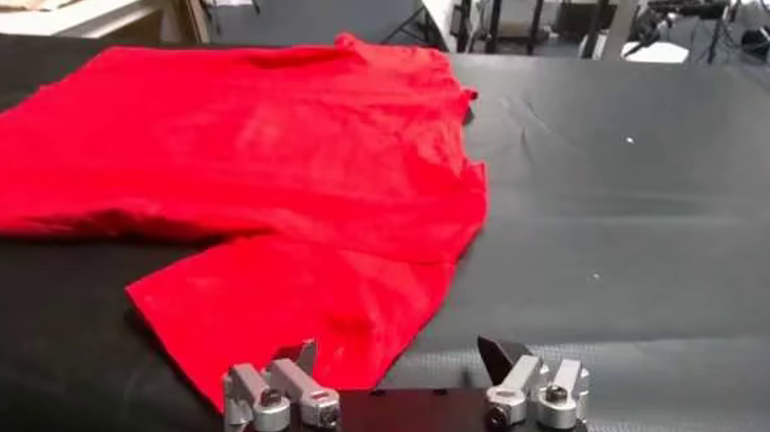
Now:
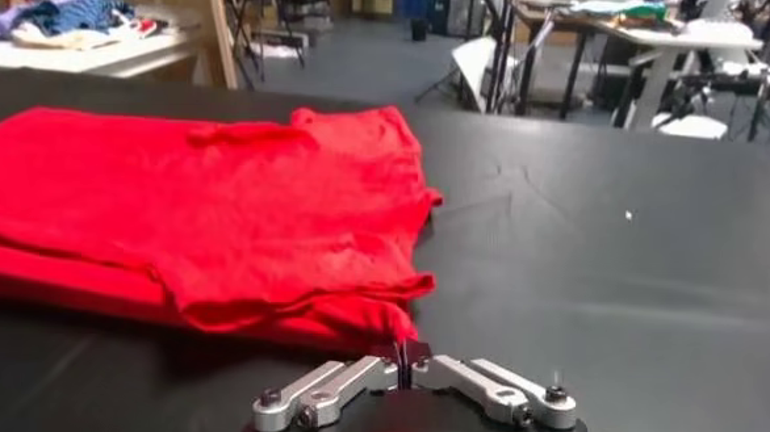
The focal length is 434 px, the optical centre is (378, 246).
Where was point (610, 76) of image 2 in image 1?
[574, 7]
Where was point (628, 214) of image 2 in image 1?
[624, 137]
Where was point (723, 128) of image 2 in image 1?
[685, 52]
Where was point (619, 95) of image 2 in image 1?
[586, 25]
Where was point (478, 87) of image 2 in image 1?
[447, 26]
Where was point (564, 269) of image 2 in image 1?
[577, 188]
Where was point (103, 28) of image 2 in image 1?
out of view
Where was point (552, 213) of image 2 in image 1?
[558, 141]
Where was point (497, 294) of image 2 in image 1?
[525, 213]
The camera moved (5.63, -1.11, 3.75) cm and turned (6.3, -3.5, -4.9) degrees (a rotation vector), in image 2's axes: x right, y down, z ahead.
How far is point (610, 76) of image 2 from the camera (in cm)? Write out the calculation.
In image 1: (574, 7)
Lens distortion: small
With the camera's turn undone = (574, 7) rotated by (-6.3, 3.5, 4.9) degrees = (613, 78)
Shift in x = 613 - 610 = 3 px, too small to triangulate
Estimated depth ~ 341.5 cm
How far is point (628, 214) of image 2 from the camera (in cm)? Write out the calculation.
In image 1: (624, 137)
Lens distortion: small
With the camera's turn undone = (624, 137) rotated by (-6.3, 3.5, 4.9) degrees = (662, 206)
Shift in x = 662 - 628 = 34 px
Pixels from centre = 662 - 378 = 284 px
Depth = (focal length * move right - pixels from centre * move ahead) / shift = (434 * 5.63 - 284 * 3.75) / 34 = (2443.42 - 1065) / 34 = 1378.42 / 34 = 40.5 cm
